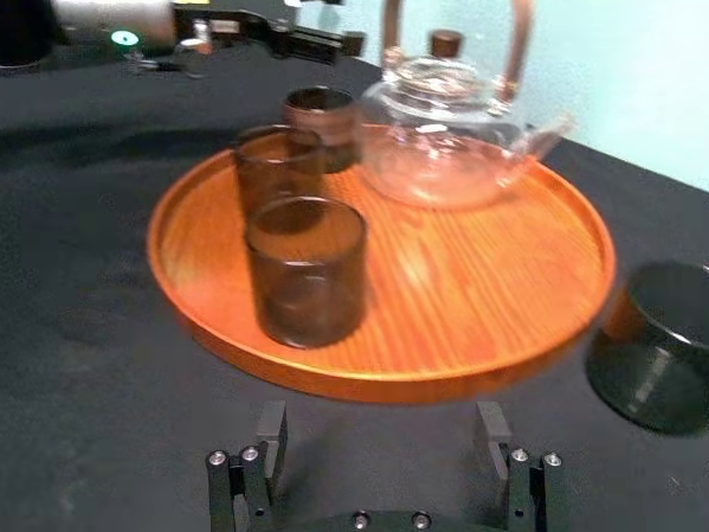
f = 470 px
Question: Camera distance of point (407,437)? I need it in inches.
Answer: 8.6 in

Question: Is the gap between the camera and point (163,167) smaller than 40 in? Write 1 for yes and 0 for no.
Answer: 1

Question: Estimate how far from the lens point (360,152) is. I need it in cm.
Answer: 39.7 cm

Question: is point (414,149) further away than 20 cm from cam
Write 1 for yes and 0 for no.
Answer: 1

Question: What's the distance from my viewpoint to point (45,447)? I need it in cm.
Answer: 21.5 cm

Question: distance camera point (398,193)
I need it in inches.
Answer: 15.0 in

